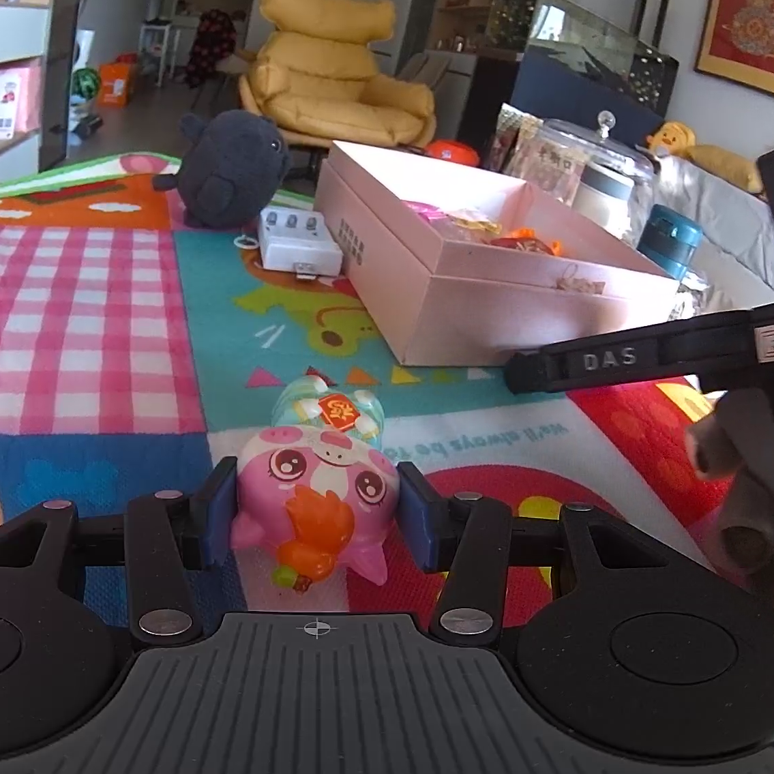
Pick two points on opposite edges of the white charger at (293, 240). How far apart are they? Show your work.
Actual span ≈ 5.2 cm
Endpoints: (258, 235), (339, 247)
Apparent span = √((339 - 258)² + (247 - 235)²) = 82 px
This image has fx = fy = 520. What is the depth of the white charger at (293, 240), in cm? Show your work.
Depth = focal length · actual span / apparent span = 520 · 5.2 / 82 = 33.0 cm
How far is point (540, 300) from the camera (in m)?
0.246
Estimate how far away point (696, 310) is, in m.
0.550
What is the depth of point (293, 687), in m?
0.049
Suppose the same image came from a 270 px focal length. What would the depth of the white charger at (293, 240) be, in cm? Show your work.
Depth = focal length · actual span / apparent span = 270 · 5.2 / 82 = 17.1 cm
